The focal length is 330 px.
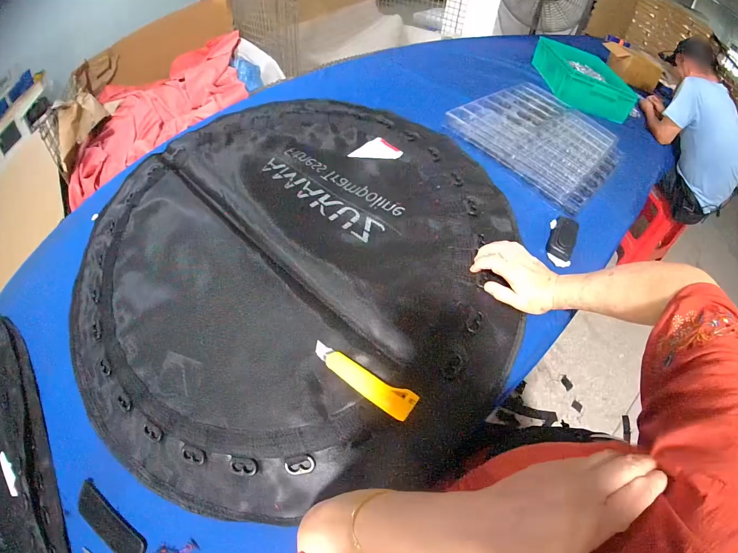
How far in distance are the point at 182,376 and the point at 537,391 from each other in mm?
1163

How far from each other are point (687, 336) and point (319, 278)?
47.5 centimetres

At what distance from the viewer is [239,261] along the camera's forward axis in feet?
1.704

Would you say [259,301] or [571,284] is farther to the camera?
[259,301]

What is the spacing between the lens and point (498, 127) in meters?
0.676

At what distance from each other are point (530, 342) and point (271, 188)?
536 mm

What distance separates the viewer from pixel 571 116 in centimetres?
71.1

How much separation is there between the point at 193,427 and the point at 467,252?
1.666 ft

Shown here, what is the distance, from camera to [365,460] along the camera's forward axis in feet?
1.260

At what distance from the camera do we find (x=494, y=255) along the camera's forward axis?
0.501 m

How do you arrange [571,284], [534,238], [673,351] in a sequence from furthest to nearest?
[534,238] > [571,284] > [673,351]

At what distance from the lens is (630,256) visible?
1.305 metres

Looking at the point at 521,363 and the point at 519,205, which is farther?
the point at 519,205

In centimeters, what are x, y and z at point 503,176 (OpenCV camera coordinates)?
(26.6, -20.6, 61.0)

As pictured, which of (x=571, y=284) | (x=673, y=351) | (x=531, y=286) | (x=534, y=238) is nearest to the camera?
(x=673, y=351)

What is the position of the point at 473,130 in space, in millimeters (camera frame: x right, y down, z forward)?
(225, -333, 675)

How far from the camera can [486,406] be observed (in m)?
0.426

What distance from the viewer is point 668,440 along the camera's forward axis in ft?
0.419

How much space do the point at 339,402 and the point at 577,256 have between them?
48.2 cm

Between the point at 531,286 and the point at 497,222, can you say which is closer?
the point at 531,286

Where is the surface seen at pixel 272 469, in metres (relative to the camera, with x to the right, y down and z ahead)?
(-0.134, 0.243, 0.364)

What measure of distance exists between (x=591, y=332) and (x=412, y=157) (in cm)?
112.3

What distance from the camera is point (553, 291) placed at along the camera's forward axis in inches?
17.77
